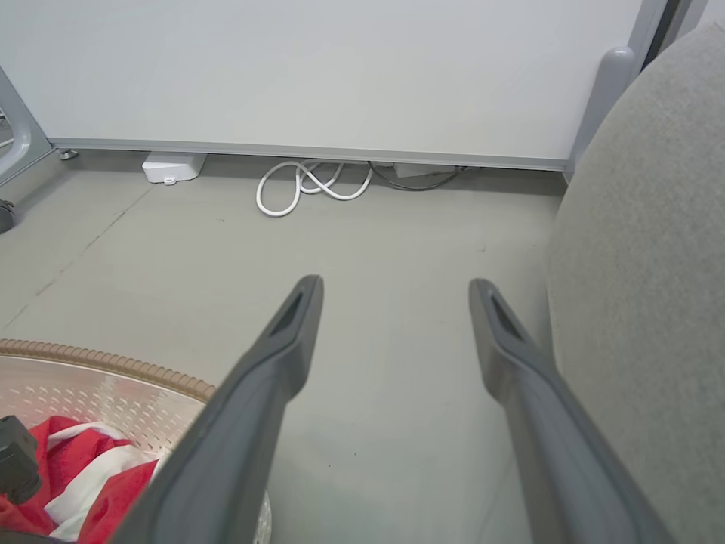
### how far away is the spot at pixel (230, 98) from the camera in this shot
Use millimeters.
The spot at pixel (230, 98) sits about 590 millimeters away.

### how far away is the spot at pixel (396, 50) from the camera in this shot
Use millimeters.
That's 491 millimeters.

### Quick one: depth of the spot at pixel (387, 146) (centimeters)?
Approximately 59.7 centimeters.

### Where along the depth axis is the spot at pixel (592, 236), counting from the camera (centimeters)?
The spot at pixel (592, 236) sits about 24.0 centimeters away.

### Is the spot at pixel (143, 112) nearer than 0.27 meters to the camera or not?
nope

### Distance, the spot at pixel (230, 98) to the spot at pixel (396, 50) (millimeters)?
My estimate is 269 millimeters.

